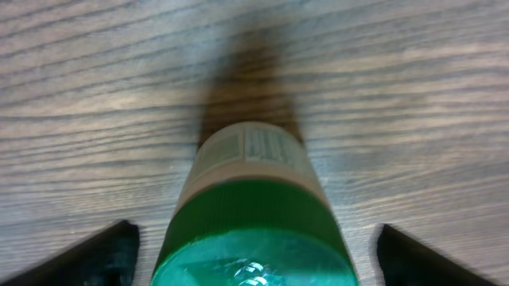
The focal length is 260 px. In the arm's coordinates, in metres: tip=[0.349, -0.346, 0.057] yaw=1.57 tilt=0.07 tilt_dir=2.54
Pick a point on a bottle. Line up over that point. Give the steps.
Bottle: at (253, 235)
Going straight down, the gripper lands at: (249, 159)
Offset right in the image ≈ 0.000 m
Offset up in the image ≈ 0.017 m (measured parallel to the ground, though from here the point appears below the landing spot)
Image right, in the arm's axes = (cos(yaw), sin(yaw)) = (cos(1.57), sin(1.57)) = (0.001, 1.000)
Image up, in the arm's axes = (-sin(yaw), cos(yaw)) = (-1.000, 0.001)
Move = offset right × image right + offset up × image up = 0.000 × (0.001, 1.000) + 0.017 × (-1.000, 0.001) = (-0.017, 0.000) m
Goal = tip + move = (0.349, -0.346) + (-0.017, 0.000) = (0.332, -0.346) m
Length of the move = √((-0.017)² + 0.000²) = 0.017 m
Lined up before moving (within 0.02 m)? 0.017 < 0.02, so yes
